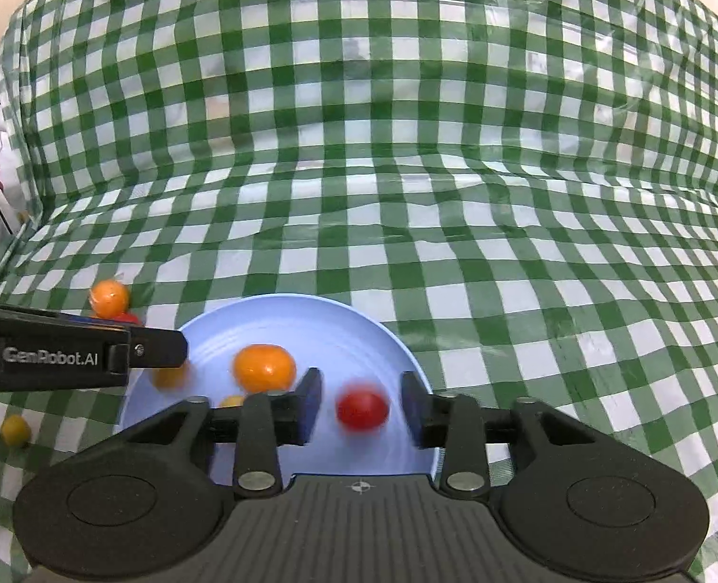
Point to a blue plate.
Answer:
(318, 319)

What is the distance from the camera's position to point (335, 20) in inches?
13.47

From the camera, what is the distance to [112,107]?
0.361 metres

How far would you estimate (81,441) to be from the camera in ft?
0.622

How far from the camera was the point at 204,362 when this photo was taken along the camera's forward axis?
237mm

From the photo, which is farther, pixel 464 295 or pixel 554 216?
pixel 554 216

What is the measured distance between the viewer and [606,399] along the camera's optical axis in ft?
0.701

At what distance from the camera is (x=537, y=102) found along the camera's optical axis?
1.296ft

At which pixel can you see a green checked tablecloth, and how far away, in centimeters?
[460,214], 35.5 centimeters

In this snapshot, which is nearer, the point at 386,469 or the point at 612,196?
the point at 386,469

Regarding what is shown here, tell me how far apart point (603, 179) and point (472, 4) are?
32.4 centimetres

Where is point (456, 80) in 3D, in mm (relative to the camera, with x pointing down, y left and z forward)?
(-271, -125, 386)

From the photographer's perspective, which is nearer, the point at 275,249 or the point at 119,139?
the point at 275,249

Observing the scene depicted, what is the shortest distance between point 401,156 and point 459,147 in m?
0.086

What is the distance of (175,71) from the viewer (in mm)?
351

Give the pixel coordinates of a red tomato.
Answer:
(363,411)

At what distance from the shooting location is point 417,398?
10.7cm

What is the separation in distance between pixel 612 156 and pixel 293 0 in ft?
1.679

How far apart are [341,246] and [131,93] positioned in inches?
14.92

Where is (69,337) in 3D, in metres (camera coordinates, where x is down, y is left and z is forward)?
(0.013, 0.080, 0.074)
